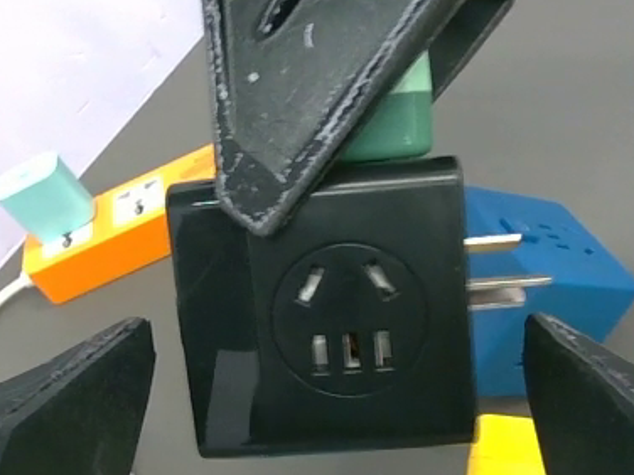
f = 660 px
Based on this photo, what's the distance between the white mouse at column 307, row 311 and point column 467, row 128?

I don't see any white mouse in this image.

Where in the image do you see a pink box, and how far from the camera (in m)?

This photo doesn't show any pink box.

How far is the black socket cube at column 322, row 307 located from point column 403, row 347?

About 0.018 m, straight-line.

Where in the image can you see a plug?

column 393, row 122

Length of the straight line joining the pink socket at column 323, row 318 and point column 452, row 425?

There isn't a pink socket in this view.

What's the depth to point column 407, row 261?

About 0.124 m.

